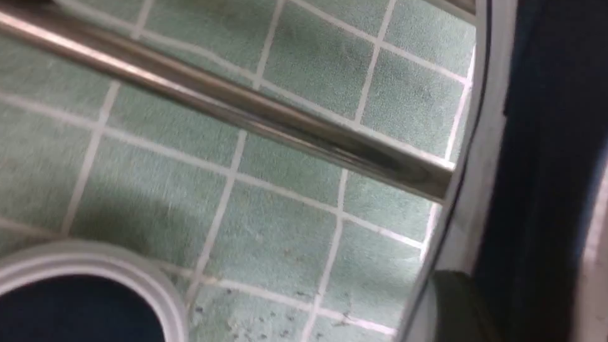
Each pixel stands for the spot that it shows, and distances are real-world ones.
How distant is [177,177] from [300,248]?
0.055 metres

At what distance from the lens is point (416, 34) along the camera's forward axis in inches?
9.98

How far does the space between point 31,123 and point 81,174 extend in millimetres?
23

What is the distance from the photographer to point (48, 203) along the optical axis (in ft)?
0.614

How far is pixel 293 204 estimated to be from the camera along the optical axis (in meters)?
0.225

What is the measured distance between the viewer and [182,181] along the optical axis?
207mm

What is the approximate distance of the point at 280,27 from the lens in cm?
23.2

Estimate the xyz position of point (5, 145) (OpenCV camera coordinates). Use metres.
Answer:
(-0.096, -0.008, 0.184)

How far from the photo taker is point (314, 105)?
23.4 cm

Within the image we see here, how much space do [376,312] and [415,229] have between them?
0.126ft

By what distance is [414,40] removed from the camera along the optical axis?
25.3 centimetres

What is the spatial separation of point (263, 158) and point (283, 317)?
0.062 m

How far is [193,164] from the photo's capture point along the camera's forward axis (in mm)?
209

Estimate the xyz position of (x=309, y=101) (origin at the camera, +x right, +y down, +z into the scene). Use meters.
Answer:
(0.002, -0.028, 0.233)

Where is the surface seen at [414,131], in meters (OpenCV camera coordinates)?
(0.048, -0.017, 0.248)

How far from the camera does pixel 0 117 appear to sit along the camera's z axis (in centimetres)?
18.4

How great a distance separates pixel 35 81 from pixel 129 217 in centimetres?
5.4

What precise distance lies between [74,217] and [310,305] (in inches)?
3.68
